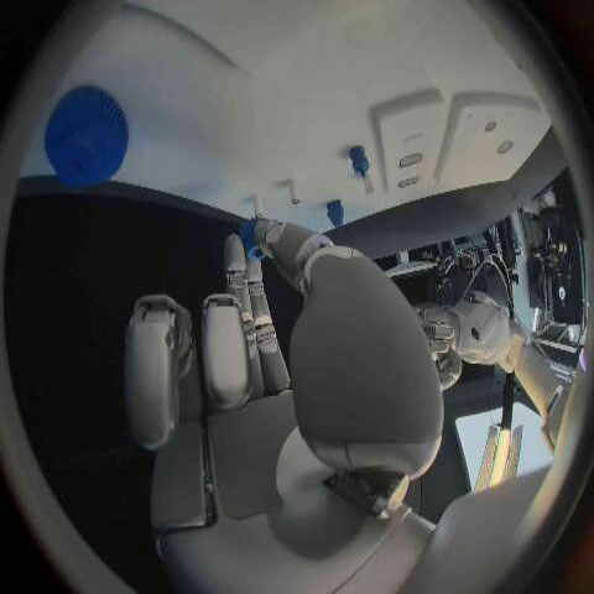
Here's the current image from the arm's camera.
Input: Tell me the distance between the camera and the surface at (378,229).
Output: 30cm
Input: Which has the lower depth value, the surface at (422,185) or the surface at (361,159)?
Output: the surface at (361,159)
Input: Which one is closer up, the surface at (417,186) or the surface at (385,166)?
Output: the surface at (385,166)
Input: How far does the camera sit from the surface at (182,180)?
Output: 11cm
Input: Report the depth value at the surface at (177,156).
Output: 9cm
